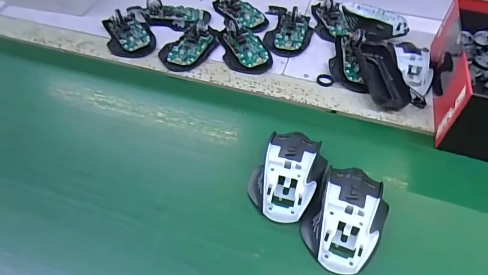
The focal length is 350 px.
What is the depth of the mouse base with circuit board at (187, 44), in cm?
55.4
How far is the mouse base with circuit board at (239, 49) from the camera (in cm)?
55.7
